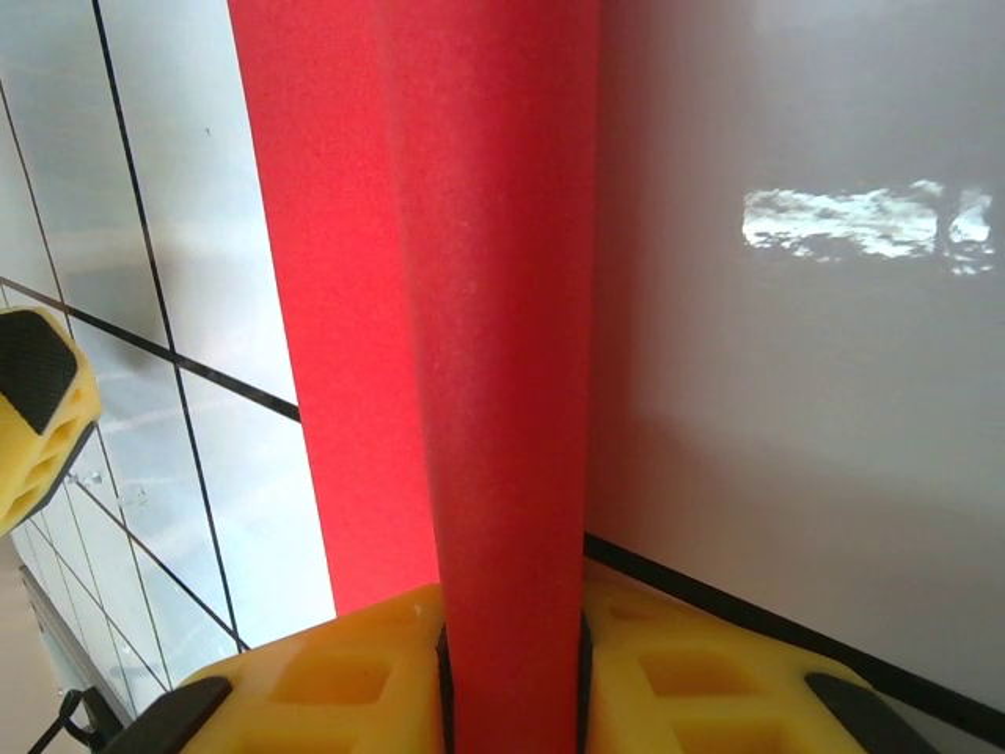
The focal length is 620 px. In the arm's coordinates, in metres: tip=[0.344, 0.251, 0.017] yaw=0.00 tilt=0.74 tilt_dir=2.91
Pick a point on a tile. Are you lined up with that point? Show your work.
Tile: at (253, 454)
Where the gripper would land if it went straight down: (541, 593)
Gap right in the image ≈ -0.092 m
Gap up in the image ≈ -0.001 m
Image right, in the arm's axes = (cos(yaw), sin(yaw)) = (cos(0.00), sin(0.00)) = (1.000, 0.000)
Image up, in the arm's axes = (-sin(yaw), cos(yaw)) = (0.000, 1.000)
Move = gap right · image right + gap up · image up = -0.092 · (1.000, 0.000) + (-0.001) · (0.000, 1.000) = (-0.092, -0.001) m
Goal = tip + move = (0.344, 0.251) + (-0.092, -0.001) = (0.252, 0.250) m
Distance to move = √((-0.092)² + (-0.001)²) = 0.092 m
Lined up (within 0.02 m)? 0.092 ≥ 0.02, so no
